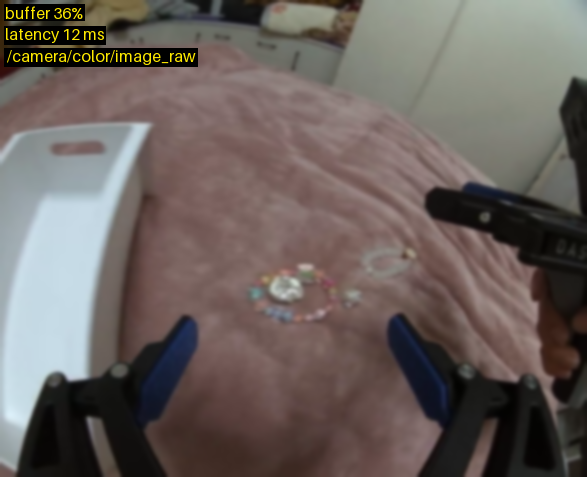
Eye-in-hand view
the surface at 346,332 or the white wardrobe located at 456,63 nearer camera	surface at 346,332
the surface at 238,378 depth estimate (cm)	18.2
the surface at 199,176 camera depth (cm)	30.1
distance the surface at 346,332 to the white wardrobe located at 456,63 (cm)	123.5
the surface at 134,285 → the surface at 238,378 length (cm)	12.6
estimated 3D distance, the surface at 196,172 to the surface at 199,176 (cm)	0.8
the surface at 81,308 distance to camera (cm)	10.2
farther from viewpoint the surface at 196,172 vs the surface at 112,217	surface at 196,172
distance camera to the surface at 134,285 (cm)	20.3
